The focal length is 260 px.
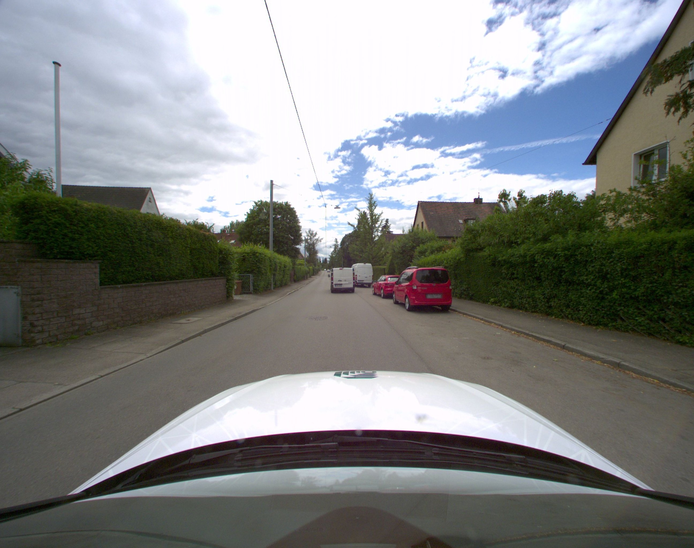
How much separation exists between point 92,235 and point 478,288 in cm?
1315

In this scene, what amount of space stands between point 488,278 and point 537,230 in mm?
3149

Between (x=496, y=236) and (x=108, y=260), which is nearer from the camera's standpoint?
(x=108, y=260)

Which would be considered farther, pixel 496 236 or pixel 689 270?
pixel 496 236

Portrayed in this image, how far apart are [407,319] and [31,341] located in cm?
870

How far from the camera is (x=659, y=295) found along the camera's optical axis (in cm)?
502

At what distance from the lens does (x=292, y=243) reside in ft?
121

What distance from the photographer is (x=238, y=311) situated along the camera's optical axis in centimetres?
1002

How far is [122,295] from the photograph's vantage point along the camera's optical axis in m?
7.04

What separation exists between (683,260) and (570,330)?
2.27 meters

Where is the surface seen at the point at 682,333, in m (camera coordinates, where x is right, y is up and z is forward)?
(6.12, -1.11, 4.81)

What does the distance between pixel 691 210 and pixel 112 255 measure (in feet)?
42.8

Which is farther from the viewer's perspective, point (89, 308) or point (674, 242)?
point (89, 308)

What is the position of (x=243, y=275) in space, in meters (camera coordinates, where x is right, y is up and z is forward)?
(-7.28, -0.17, 17.41)

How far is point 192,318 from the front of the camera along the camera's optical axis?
8.45 m

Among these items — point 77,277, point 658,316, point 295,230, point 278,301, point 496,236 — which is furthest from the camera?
point 295,230

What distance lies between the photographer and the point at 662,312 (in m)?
5.08

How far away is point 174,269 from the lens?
9263mm

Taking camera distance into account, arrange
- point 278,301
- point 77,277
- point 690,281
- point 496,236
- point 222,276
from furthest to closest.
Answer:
point 278,301
point 222,276
point 496,236
point 77,277
point 690,281

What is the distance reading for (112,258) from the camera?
690 centimetres

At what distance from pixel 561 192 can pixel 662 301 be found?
4460mm

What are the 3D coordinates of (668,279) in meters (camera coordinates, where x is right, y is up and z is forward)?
(5.93, -0.13, 4.85)

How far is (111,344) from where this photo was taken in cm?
546
